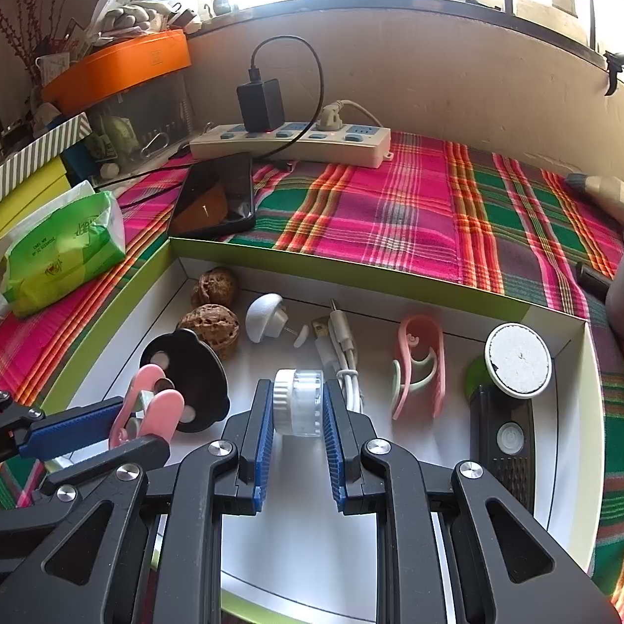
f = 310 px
What's the distance to the black light from the camera position? Tell me briefly.
=> Maybe 8.7 cm.
Hey, how wide's the small white jar? Tell me briefly.
=> Probably around 1.7 cm.
How far away does the small white jar sit from the point where this was shot? Tell me briefly.
=> The small white jar sits about 10.4 cm away.
The white puck — depth? Tell me briefly.
=> Depth: 9.6 cm.
